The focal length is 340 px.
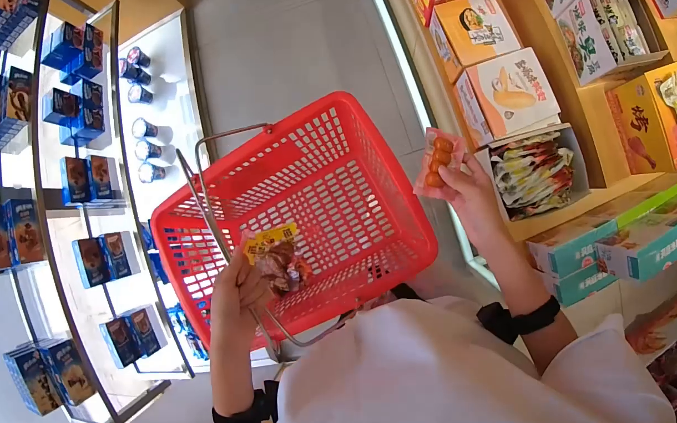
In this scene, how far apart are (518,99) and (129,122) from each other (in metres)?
1.55

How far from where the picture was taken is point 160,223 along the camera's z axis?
0.61 metres

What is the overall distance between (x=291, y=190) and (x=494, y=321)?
543mm

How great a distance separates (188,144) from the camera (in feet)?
6.70

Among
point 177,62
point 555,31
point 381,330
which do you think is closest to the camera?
point 381,330

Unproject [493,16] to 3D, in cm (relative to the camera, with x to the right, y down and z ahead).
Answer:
(34.7, -43.7, 62.5)

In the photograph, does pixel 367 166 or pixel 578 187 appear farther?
pixel 367 166

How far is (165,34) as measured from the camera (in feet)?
5.08

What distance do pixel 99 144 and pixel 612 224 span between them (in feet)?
6.88

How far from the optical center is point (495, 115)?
612 mm

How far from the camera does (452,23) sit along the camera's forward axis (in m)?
0.64

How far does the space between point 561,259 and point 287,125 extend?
1.981ft

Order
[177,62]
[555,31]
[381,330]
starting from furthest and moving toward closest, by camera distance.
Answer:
[177,62] > [555,31] > [381,330]

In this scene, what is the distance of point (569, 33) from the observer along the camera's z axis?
20.98 inches

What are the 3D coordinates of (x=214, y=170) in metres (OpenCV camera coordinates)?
(-0.217, -0.067, 0.567)

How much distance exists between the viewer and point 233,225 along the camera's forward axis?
832 millimetres

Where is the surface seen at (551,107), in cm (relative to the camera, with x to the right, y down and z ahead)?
(45.0, -21.1, 59.7)

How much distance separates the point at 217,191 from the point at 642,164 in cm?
90.2

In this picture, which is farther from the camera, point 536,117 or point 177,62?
point 177,62

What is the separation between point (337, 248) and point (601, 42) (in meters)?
0.72

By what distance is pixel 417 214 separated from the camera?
0.51m

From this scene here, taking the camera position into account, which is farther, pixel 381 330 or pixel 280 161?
pixel 280 161

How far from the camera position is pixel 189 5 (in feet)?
4.81
